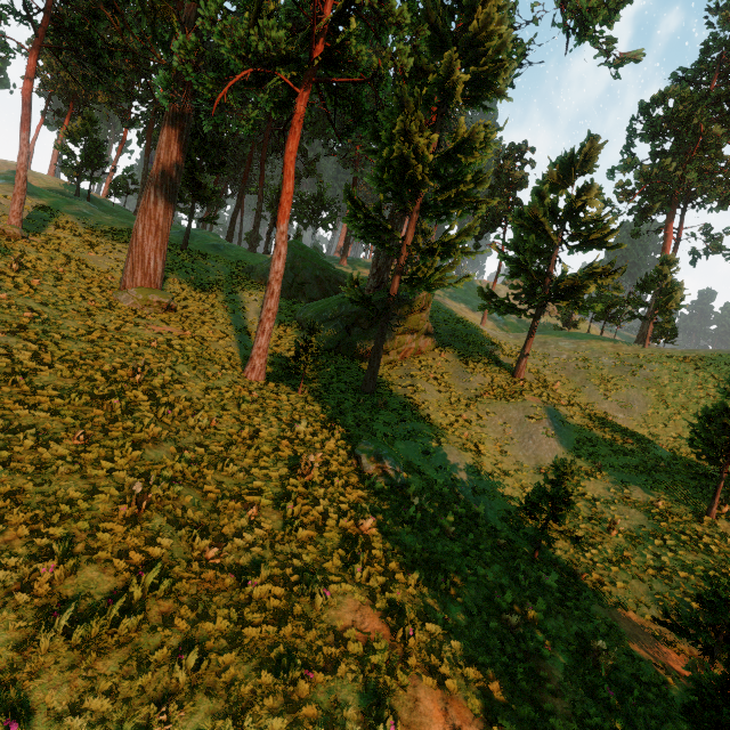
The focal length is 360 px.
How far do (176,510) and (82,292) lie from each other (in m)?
15.5

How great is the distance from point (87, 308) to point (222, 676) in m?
16.6

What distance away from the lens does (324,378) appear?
20484 mm

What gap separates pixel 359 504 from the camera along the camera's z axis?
10320mm

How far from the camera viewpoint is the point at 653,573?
12.6m

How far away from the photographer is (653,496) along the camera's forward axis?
16219mm

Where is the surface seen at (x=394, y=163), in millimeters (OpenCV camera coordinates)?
(1342, -9290, 16844)

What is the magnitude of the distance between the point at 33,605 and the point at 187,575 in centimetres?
219

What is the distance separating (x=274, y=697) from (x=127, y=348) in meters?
13.2

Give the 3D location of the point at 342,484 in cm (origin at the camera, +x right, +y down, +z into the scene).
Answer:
(-69, 372, 1138)

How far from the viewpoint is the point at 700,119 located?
41.4m

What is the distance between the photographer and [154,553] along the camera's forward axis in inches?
270

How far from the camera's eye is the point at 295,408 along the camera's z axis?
1572cm

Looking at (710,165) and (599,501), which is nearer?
(599,501)

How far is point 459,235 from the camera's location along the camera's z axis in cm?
1823

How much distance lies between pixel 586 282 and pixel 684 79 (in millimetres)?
42542

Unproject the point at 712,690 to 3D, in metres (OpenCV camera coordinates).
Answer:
(5.17, 4.85, 5.44)

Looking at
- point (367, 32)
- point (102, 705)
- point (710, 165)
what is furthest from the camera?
point (710, 165)

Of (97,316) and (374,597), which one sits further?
(97,316)

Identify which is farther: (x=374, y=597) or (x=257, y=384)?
(x=257, y=384)

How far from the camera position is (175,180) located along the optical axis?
789 inches

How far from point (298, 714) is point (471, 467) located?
12138 millimetres

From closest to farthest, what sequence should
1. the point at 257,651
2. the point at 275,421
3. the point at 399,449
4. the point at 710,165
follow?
the point at 257,651 → the point at 275,421 → the point at 399,449 → the point at 710,165
